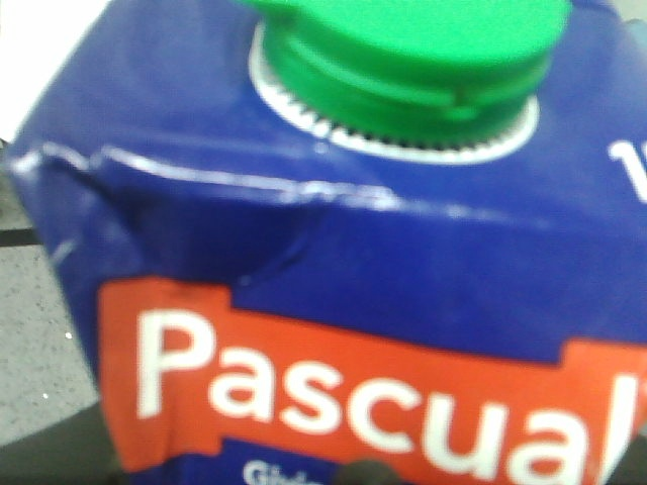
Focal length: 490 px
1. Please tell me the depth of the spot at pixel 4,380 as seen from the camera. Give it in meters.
~0.263 m
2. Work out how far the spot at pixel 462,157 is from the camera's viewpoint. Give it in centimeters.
~5.7 cm
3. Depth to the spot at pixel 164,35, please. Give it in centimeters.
~6.6 cm
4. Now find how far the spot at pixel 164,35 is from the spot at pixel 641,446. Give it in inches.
~3.2 in
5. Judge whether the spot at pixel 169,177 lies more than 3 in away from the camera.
no
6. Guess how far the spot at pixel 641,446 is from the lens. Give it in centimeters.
~6.2 cm
